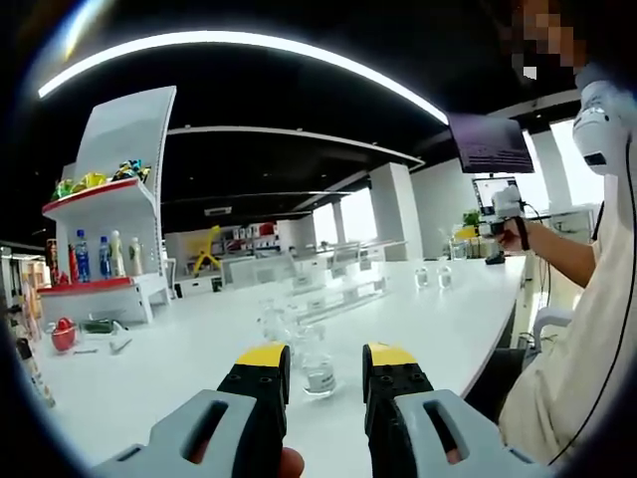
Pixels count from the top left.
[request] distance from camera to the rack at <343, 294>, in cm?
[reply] 56.3
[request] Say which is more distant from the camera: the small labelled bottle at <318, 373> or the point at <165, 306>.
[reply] point at <165, 306>
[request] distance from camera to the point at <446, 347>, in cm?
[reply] 26.2
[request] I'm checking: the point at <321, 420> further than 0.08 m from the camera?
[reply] Yes
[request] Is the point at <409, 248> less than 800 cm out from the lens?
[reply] Yes
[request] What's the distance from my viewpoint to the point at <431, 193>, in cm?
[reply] 504.5
